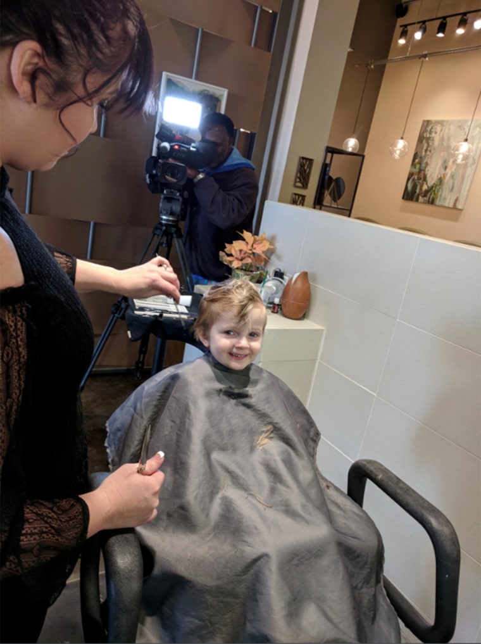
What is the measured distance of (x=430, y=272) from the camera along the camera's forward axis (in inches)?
57.6

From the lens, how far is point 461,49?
3.93 metres

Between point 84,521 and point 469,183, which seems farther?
point 469,183

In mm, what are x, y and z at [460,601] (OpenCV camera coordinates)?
(704, 894, 1364)

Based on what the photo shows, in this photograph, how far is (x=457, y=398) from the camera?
1379 millimetres

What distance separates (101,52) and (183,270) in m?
1.63

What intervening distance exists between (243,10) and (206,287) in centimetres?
152

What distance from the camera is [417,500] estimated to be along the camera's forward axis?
101cm

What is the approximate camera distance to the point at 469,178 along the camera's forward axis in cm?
402

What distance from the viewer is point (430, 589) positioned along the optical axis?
146cm

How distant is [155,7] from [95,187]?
3.01 ft

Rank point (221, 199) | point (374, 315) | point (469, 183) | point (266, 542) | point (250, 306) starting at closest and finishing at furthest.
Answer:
point (266, 542)
point (250, 306)
point (374, 315)
point (221, 199)
point (469, 183)

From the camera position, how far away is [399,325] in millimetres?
1567

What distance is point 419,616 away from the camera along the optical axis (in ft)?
3.29

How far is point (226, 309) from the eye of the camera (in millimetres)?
1249

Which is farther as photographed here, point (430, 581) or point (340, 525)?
point (430, 581)

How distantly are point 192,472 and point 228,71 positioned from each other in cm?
215

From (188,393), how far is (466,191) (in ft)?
12.8

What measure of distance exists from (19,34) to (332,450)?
1.76 m

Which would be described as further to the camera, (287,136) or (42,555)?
(287,136)

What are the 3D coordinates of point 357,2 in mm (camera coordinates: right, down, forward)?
(592, -1608, 2148)

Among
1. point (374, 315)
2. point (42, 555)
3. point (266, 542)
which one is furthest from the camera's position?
point (374, 315)

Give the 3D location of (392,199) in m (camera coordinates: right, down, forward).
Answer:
(1.72, -1.39, 4.81)
